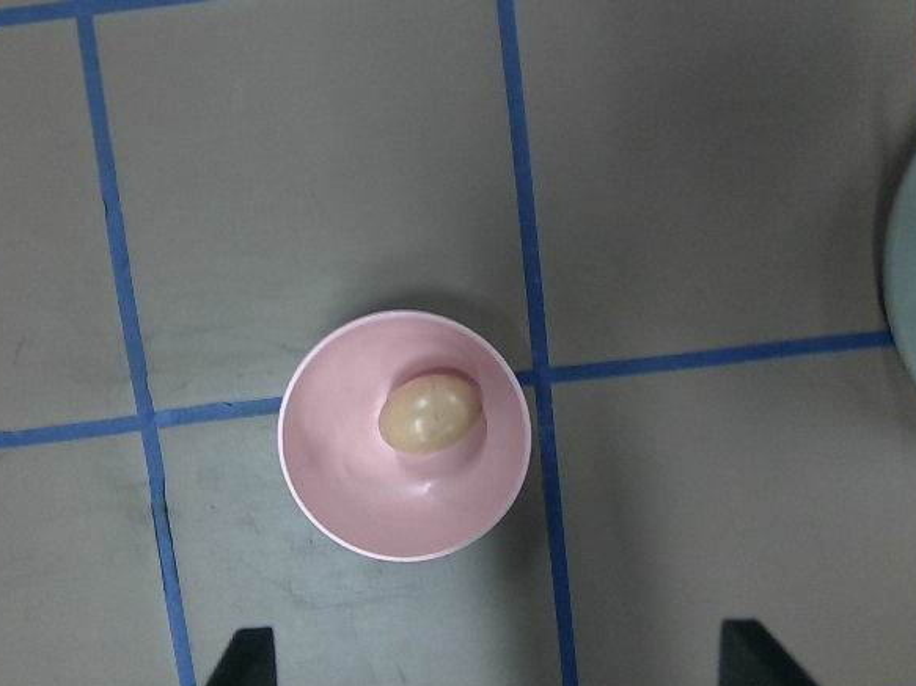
Gripper-to-egg alignment offset, please. Answer in a sentence.
Answer: The planar move that aligns the end effector with the egg is 16 millimeters to the left and 13 millimeters up.
Is the bowl @ [396, 506] left or right of the gripper, and by how much? Answer in a sentence.
Answer: Compared with the fingertips, the bowl @ [396, 506] sits off to the side by 35 millimeters to the left.
Does the TCP fall short of the bowl @ [396, 506] after 140 millimeters along its heading?
Answer: yes
